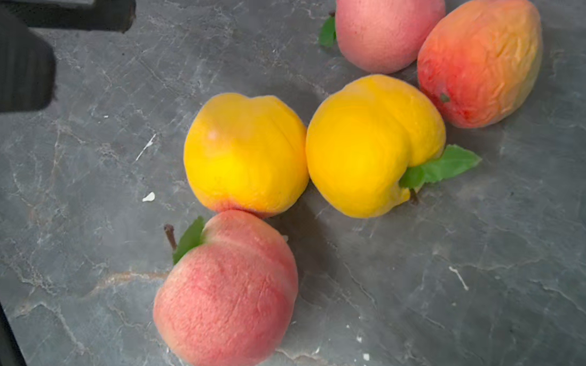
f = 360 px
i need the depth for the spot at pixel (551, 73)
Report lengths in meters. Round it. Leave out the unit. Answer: 0.23
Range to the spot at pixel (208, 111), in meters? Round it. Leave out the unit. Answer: 0.22
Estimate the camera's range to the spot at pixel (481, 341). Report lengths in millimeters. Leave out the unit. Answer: 192
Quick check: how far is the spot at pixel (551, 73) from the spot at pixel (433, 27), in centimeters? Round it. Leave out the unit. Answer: 9
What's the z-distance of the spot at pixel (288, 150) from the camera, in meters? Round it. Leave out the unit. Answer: 0.21
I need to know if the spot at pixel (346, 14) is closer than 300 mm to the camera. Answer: Yes.
